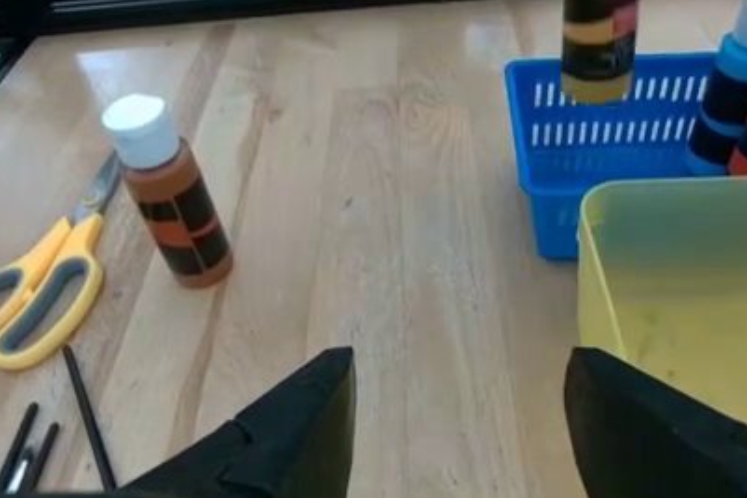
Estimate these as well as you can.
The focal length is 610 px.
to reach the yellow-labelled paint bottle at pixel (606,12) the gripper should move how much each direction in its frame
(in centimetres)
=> right by 7.1, up by 6.6, forward by 16.3
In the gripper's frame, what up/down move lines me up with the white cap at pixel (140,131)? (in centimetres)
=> up by 2.0
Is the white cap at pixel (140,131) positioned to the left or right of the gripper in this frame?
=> left
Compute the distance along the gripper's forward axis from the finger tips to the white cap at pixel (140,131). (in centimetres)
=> 16.0
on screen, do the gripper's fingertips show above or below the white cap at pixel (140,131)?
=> below
